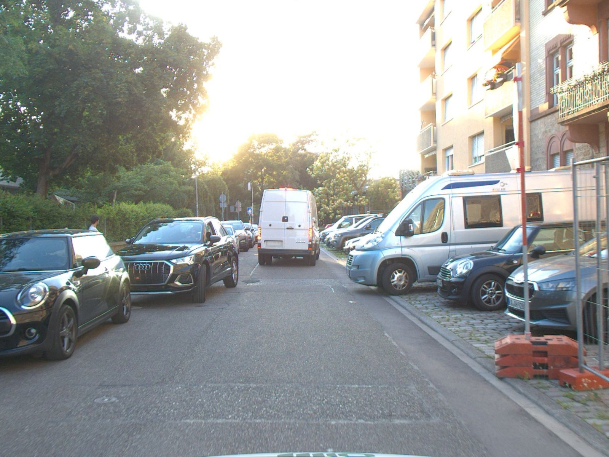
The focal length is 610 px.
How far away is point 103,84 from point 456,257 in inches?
508

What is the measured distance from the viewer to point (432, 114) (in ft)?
135

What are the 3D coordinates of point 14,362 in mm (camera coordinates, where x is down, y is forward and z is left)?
(1403, 6714, 3191)

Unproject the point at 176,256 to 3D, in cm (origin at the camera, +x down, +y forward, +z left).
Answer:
(49, 1111, 233)

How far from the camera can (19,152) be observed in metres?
21.2

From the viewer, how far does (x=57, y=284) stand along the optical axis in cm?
683

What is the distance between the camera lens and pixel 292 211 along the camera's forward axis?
2104cm

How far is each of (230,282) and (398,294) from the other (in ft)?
13.1

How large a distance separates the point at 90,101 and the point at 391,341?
55.2ft

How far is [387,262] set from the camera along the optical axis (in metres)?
13.4

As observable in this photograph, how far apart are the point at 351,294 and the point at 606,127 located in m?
9.98

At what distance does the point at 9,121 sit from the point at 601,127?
2073 centimetres

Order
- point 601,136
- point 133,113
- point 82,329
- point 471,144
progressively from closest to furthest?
point 82,329, point 601,136, point 133,113, point 471,144

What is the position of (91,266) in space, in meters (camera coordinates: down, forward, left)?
(0.47, 7.92, 2.76)

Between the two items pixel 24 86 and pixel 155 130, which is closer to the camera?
pixel 24 86

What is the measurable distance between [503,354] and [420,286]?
7677 mm

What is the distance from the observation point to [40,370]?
6226mm

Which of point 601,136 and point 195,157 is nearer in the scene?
point 601,136

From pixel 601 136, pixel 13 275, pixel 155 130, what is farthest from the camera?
pixel 155 130

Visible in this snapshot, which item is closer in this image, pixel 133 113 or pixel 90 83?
pixel 90 83

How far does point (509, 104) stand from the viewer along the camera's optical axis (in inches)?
953

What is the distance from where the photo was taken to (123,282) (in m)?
9.16

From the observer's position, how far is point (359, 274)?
1327 centimetres
